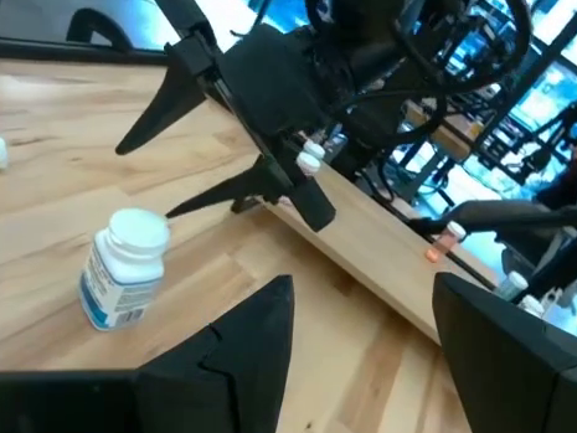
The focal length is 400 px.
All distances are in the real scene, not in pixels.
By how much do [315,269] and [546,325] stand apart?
423mm

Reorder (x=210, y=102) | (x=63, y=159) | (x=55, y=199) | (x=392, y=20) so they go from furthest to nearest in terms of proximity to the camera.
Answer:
(x=210, y=102) > (x=63, y=159) > (x=55, y=199) > (x=392, y=20)

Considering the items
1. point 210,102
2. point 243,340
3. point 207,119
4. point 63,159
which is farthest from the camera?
point 210,102

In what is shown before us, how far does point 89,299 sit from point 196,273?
0.107 metres

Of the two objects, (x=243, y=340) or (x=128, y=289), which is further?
(x=128, y=289)

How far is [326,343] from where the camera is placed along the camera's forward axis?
40.4cm

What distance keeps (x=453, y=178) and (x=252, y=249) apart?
3089 millimetres

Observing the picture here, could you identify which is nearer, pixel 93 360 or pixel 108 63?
pixel 93 360

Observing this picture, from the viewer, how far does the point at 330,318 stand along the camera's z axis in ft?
1.423

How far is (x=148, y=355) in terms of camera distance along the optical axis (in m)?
0.306

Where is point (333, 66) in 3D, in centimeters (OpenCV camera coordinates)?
(2.9, -9.6, 25.6)

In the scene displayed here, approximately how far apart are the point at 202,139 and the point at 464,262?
0.481m

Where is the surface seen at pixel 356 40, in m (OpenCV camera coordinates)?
(0.042, -0.109, 0.246)

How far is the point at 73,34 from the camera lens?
64.8 cm

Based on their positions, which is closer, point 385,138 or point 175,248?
point 175,248

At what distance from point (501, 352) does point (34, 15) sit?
3.048m

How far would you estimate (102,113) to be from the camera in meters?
0.518

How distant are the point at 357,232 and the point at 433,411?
222 millimetres

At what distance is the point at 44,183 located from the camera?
0.388m

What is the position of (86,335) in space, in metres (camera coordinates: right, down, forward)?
(-0.142, 0.084, 0.296)

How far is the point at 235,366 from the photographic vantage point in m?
0.062

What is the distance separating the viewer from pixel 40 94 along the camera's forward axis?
486 mm

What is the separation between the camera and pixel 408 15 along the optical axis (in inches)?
8.54
